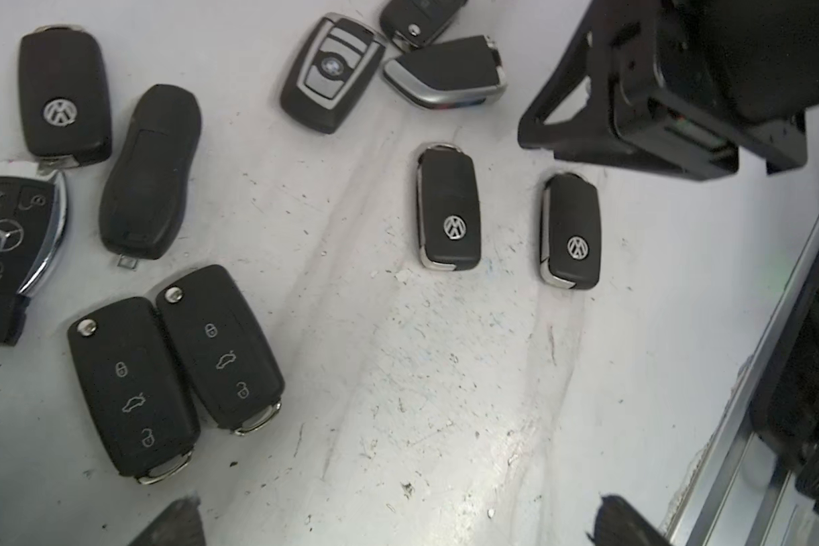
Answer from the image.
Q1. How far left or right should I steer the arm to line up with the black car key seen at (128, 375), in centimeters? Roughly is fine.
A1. Something like 10cm to the left.

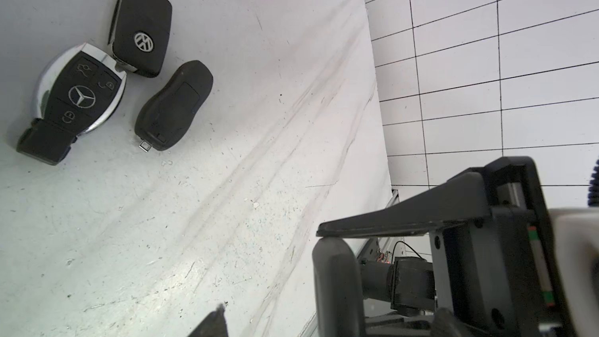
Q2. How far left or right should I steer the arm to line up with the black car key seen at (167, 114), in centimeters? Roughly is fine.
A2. Something like 12cm to the left.

